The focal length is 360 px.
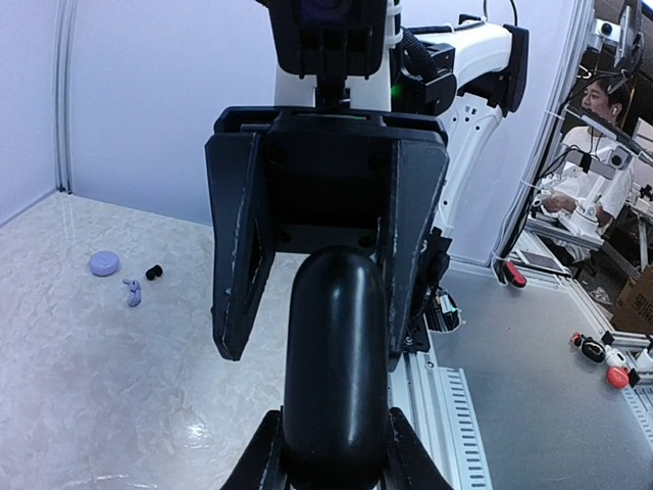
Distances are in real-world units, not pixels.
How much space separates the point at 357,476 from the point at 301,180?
11.1 centimetres

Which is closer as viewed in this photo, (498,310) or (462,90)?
(462,90)

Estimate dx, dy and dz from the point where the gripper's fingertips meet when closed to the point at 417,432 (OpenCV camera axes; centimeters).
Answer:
(10.0, 15.9, 26.7)

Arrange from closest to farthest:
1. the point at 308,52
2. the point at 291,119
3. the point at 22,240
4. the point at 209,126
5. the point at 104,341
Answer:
the point at 308,52 → the point at 291,119 → the point at 104,341 → the point at 22,240 → the point at 209,126

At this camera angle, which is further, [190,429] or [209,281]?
[209,281]

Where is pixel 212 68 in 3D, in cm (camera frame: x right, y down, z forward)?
(-21.4, -32.9, 59.5)

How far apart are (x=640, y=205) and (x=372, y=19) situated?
4147mm

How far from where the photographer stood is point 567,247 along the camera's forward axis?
3.628 feet

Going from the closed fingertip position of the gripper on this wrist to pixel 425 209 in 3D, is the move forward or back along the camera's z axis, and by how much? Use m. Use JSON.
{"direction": "forward", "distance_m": 0.021}

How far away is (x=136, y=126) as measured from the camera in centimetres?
65.2

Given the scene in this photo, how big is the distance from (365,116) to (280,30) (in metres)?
0.058

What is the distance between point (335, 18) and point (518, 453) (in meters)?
0.462

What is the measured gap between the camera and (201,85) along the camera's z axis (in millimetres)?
610

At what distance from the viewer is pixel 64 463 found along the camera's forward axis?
0.751 feet

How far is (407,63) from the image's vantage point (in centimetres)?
21.6

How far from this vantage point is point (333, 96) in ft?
0.459

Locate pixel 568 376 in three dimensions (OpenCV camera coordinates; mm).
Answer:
(395, 214, 473)

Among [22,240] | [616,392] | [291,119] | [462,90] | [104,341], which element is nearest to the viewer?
[291,119]

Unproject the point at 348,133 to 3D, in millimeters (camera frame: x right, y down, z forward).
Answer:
(8, -42, 132)

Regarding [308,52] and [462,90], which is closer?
[308,52]

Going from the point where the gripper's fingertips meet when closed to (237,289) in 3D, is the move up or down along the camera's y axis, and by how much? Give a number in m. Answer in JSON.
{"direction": "up", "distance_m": 0.037}

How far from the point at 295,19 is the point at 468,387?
18.46 inches

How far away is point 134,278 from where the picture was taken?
19.09 inches

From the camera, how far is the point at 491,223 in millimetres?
711

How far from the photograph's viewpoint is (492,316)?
58.4cm

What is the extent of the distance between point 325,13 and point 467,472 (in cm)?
41.5

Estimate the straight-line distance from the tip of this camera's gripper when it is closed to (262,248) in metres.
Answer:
0.071
